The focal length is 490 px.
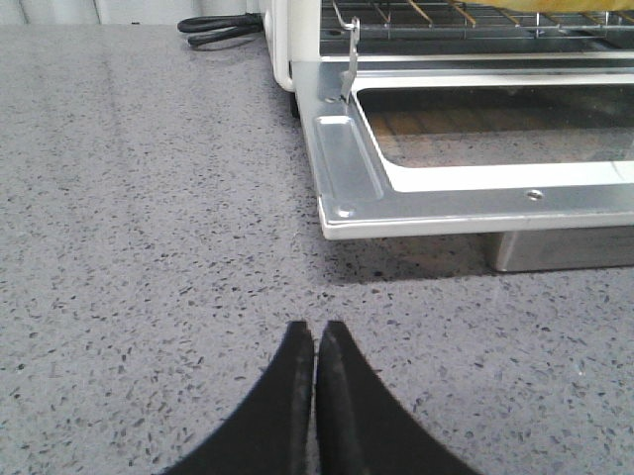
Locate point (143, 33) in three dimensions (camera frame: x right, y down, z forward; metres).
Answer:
(-0.178, -0.189, 0.502)

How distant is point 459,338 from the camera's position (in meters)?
0.174

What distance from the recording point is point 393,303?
18.8 centimetres

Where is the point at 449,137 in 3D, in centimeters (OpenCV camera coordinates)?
(8.3, -5.1, 30.7)

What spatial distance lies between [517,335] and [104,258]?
167 mm

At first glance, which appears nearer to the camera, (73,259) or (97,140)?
(73,259)

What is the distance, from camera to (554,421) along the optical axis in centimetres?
14.9

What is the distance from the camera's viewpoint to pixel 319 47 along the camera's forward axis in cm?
29.3

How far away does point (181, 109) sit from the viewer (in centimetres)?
34.3

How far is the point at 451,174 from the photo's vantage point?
20.0 cm

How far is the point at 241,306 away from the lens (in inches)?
7.33

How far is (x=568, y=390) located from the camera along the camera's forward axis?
0.516 ft

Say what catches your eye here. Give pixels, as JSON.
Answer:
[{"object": "black cable", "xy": [219, 27]}]

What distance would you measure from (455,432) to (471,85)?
0.206m

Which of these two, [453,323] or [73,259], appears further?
[73,259]

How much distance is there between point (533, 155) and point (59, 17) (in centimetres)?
50.5

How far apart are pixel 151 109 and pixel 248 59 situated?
12.7 centimetres

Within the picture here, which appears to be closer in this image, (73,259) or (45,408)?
(45,408)
